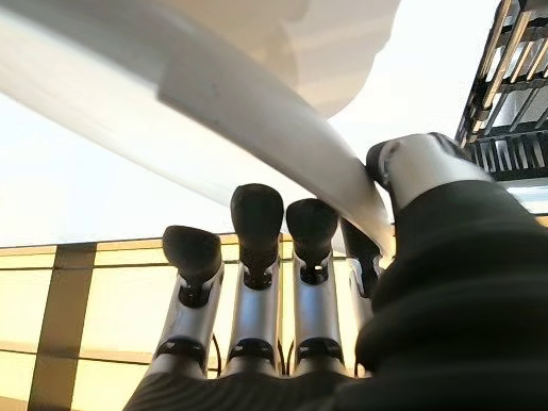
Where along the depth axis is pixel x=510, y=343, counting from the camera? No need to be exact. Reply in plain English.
The camera is 41 millimeters from pixel x=510, y=343.
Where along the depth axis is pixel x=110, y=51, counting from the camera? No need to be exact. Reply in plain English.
The camera is 66 millimeters from pixel x=110, y=51.
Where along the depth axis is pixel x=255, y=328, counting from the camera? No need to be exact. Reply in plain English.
The camera is 111 millimeters from pixel x=255, y=328.
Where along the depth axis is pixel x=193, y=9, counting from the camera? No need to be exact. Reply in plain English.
The camera is 164 millimeters from pixel x=193, y=9.
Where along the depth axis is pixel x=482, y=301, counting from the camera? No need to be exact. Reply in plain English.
The camera is 43 millimeters from pixel x=482, y=301.
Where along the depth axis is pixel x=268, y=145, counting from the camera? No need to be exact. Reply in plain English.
The camera is 75 millimeters from pixel x=268, y=145.
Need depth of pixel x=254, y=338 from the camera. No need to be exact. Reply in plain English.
Maybe 108 millimeters.
